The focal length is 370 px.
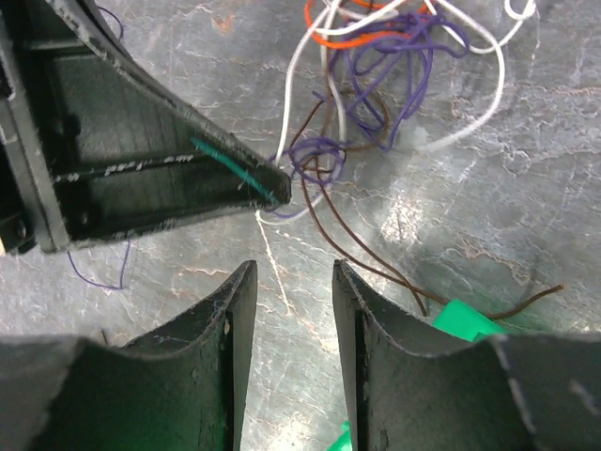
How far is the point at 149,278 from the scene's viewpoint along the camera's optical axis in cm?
30.2

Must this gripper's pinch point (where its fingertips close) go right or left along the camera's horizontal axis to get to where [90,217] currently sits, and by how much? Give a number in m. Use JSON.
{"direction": "left", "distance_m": 0.072}

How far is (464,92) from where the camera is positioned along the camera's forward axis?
0.567 feet

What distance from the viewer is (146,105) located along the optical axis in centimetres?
12.5

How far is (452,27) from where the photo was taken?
0.174m

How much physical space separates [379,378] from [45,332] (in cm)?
45.3

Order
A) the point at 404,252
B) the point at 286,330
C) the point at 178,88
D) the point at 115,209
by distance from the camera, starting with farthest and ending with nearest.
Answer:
the point at 178,88
the point at 286,330
the point at 404,252
the point at 115,209

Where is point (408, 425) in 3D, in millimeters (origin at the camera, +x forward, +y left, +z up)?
(62, -19, -34)

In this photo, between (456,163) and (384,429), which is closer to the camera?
(384,429)

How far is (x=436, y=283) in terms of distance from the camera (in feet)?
0.597

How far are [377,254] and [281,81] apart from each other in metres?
0.122

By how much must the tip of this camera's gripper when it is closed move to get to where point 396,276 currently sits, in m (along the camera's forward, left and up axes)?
(0.043, -0.054, -0.008)

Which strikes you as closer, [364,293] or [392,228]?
[364,293]

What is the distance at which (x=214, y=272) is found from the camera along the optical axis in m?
0.263

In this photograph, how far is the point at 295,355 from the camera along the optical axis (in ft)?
0.747

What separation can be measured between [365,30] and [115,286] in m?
0.288

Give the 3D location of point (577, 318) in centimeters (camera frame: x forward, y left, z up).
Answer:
(15.2, -11.7, -3.9)

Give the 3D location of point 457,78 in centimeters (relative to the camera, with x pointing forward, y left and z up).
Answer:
(17.4, -7.6, 7.1)

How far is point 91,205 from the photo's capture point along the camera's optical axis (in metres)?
0.129

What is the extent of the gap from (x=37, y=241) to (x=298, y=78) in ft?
0.536

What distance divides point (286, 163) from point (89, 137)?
12.2 centimetres

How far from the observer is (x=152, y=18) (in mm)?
293

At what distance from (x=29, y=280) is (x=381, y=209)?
427 millimetres

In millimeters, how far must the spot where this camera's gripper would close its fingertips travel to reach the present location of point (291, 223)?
80

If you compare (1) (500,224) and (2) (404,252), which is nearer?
(1) (500,224)

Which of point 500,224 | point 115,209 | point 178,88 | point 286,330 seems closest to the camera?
point 115,209

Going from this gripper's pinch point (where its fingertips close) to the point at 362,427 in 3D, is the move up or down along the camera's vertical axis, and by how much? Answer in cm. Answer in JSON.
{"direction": "down", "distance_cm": 3.5}
